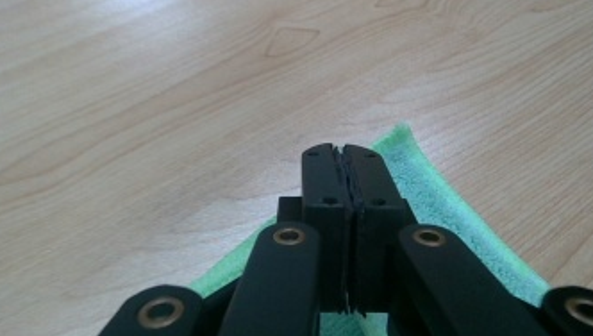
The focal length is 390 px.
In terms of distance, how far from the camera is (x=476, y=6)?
215 mm

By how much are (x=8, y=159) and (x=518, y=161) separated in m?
0.213

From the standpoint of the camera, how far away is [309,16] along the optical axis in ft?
0.657

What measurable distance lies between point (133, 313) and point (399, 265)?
1.86 inches

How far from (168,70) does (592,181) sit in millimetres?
199

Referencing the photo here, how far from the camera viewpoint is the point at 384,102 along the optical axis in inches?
7.09

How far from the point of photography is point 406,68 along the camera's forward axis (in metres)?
0.190

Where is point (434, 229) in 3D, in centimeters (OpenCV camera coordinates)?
(2.8, 1.3, 7.7)

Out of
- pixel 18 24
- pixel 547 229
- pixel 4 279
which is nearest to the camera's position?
pixel 4 279

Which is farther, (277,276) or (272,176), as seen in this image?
(272,176)

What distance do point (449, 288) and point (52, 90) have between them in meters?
0.175

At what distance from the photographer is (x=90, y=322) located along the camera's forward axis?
130mm

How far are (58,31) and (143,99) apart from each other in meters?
0.056

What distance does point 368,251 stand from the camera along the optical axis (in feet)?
0.271

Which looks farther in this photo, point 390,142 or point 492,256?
point 390,142

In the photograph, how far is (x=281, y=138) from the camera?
16.7 cm

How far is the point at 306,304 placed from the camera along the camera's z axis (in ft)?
0.193

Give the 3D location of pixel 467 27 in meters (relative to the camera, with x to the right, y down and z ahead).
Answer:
(0.092, -0.075, 0.206)

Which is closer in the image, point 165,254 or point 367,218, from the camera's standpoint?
point 367,218

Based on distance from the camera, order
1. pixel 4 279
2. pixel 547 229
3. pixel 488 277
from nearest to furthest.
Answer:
pixel 488 277
pixel 4 279
pixel 547 229

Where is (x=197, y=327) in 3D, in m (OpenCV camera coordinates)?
(-0.015, 0.025, 0.059)

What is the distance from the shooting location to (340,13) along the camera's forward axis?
0.667ft

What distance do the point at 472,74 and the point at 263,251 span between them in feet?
0.541
